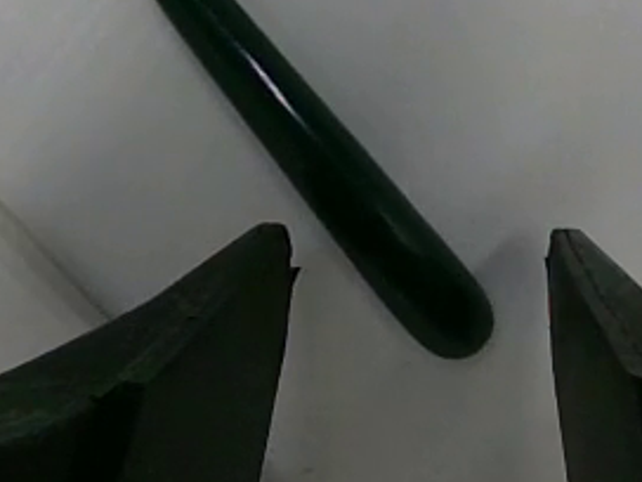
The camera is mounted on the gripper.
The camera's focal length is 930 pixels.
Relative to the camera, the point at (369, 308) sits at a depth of 0.17 m.
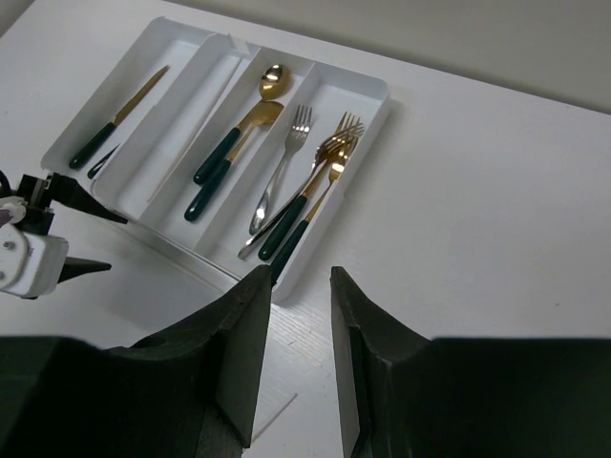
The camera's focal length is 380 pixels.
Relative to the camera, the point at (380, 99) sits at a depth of 0.43 m.
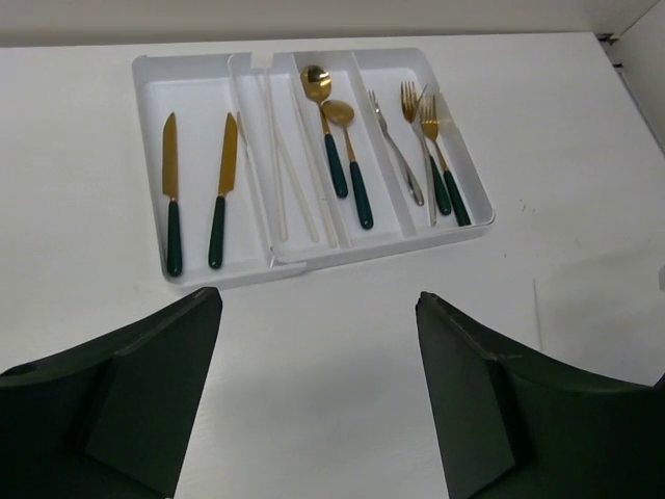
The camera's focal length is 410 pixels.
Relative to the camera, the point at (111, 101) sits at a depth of 0.46 m.
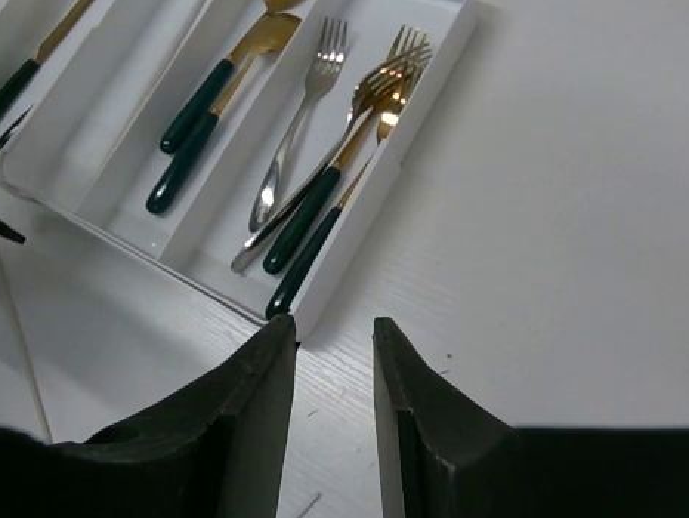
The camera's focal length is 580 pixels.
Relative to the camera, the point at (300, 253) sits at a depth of 0.37 m.
